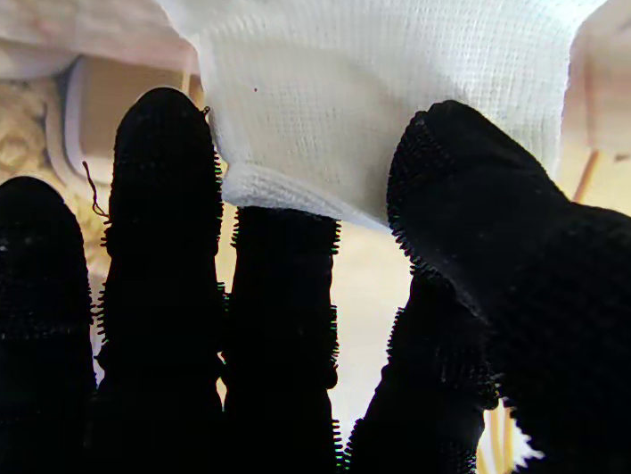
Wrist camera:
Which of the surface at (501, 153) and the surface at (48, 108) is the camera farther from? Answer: The surface at (48, 108).
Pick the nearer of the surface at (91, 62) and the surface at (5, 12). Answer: The surface at (5, 12).
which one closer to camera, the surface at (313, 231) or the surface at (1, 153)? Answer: The surface at (313, 231).
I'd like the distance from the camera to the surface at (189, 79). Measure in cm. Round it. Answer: 43 centimeters.
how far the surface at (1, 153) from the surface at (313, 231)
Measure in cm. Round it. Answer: 39 centimeters.
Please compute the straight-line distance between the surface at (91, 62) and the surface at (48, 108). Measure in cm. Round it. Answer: 6 centimeters.
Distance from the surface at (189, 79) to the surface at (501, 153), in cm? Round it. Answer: 40 centimeters.
